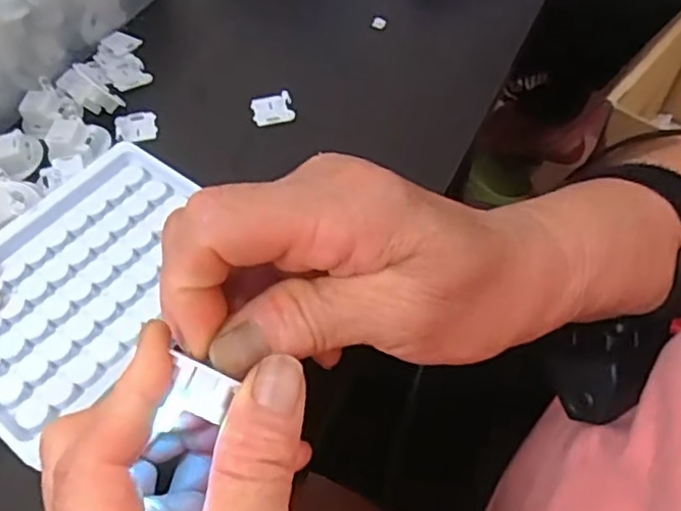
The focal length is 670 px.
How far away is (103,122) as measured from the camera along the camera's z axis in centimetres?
36.0

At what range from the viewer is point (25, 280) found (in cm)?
27.7

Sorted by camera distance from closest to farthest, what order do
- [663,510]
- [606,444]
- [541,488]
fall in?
[663,510] → [606,444] → [541,488]

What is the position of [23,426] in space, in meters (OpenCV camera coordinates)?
(-0.116, 0.063, 0.240)

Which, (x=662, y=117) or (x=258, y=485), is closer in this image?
(x=258, y=485)

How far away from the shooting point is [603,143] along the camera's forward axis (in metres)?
0.623

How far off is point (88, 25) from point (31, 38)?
4.5 cm

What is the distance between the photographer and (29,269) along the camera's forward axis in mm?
283

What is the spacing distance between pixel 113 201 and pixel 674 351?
243 millimetres

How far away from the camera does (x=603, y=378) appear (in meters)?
0.291

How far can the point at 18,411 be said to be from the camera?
0.245 metres

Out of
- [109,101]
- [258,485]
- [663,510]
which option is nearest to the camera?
[258,485]

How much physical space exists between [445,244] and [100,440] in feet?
0.359

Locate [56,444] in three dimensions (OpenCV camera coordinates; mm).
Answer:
(-84, 56, 193)

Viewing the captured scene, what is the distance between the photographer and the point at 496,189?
1.273 m

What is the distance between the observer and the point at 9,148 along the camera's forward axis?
1.061ft

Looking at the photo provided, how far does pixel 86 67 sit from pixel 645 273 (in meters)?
0.308

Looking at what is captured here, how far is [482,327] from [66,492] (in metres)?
0.127

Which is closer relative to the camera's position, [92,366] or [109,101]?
[92,366]

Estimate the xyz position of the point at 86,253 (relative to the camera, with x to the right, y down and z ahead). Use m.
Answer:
(-0.111, -0.001, 0.288)

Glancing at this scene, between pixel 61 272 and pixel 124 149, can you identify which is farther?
pixel 124 149

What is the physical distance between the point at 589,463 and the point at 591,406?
0.025 m

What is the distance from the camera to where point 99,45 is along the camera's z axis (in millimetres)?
388
